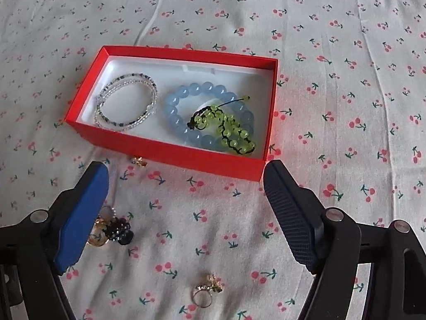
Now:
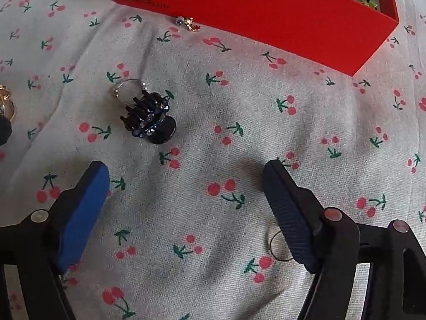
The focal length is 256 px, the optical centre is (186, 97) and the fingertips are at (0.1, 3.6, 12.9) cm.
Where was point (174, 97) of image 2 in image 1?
[133, 216]
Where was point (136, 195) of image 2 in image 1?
[118, 272]
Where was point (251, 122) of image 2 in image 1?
[177, 229]
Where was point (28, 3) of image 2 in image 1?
[34, 147]
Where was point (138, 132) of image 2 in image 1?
[113, 239]
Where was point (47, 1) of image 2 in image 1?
[47, 147]
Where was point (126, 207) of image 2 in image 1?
[113, 279]
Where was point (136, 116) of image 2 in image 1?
[110, 230]
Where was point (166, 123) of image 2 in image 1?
[128, 234]
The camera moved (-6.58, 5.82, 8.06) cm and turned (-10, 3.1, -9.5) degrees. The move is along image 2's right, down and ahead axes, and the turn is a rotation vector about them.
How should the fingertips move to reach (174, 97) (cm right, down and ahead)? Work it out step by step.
Same point in image 1: (133, 216)
Lens distortion: too large to triangulate
Estimated depth ~ 13.5 cm
Right of the camera = (x - centre x) * depth / focal length = (174 - 186) * 13.5 / 256 = -0.6 cm
Down from the camera = (y - centre y) * depth / focal length = (97 - 97) * 13.5 / 256 = 0.0 cm
From the fingertips = (right, down, depth) - fingertips = (-0.6, 0.0, 13.5) - (0.1, 3.6, 12.9) = (-0.7, -3.6, 0.6) cm
Between the fingers? no
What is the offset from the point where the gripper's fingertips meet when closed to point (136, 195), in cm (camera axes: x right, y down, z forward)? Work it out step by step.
Same point in image 1: (118, 272)
Lens distortion: too large to triangulate
Estimated depth ~ 11.3 cm
Right of the camera ~ -2.4 cm
Down from the camera ~ 4.6 cm
From the fingertips = (right, down, depth) - fingertips = (-2.4, 4.6, 11.3) - (0.1, 3.6, 12.9) = (-2.5, 1.0, -1.6) cm
Between the fingers? maybe
